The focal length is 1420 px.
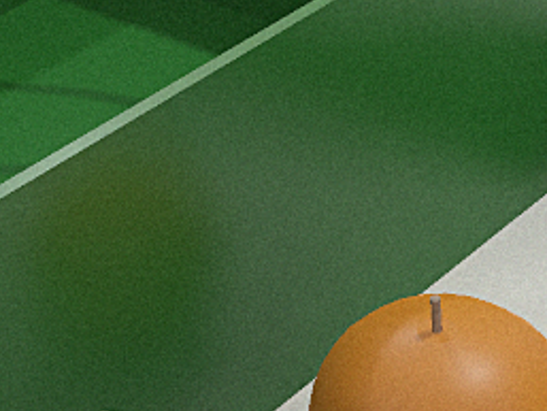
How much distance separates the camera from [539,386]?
35.1cm

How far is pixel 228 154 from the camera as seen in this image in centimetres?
38.0

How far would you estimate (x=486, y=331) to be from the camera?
35.7 centimetres

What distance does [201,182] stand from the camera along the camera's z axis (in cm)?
37.5

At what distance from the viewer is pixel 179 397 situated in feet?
1.307

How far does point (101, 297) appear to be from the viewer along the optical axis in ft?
1.186

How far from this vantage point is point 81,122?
0.584m

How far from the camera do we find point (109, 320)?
367 millimetres

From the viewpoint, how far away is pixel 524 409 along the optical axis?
13.61 inches
